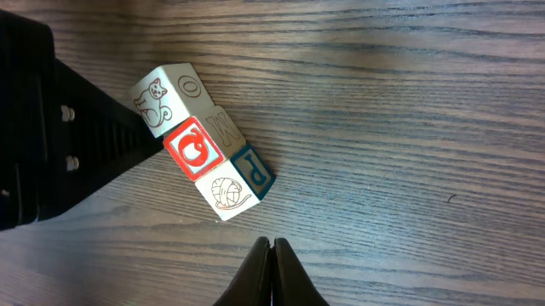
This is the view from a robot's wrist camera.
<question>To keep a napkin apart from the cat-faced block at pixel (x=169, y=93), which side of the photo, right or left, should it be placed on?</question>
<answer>Right.</answer>
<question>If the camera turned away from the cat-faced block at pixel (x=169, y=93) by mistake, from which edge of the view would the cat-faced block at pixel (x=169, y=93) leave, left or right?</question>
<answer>Left.</answer>
